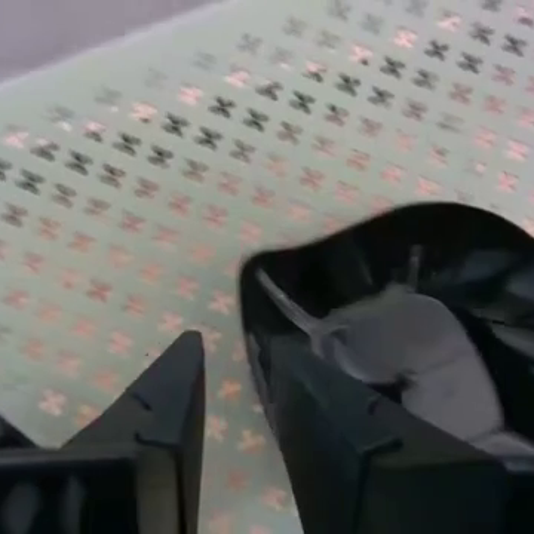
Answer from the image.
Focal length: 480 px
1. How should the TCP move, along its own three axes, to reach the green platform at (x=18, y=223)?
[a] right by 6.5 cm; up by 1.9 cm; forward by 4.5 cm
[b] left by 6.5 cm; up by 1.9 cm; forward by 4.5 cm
b
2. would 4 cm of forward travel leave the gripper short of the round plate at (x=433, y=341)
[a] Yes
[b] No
b
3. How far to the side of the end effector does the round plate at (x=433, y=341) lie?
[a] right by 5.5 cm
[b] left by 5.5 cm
a
